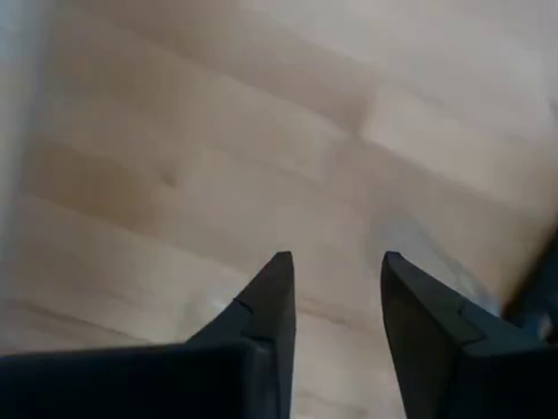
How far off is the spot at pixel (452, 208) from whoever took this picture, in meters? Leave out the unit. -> 0.302
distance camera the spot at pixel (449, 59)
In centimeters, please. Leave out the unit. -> 26.9
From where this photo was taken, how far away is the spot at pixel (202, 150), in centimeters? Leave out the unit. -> 29.7
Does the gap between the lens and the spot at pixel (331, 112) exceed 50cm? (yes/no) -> no
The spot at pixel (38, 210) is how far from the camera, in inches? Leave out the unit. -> 12.4
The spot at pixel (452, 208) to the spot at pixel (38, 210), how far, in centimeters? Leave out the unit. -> 33.3
